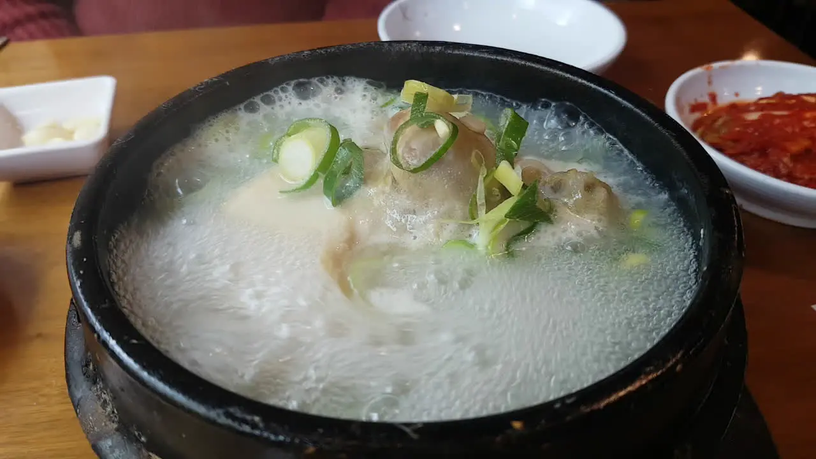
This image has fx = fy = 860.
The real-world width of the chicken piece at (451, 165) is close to 0.034 m.
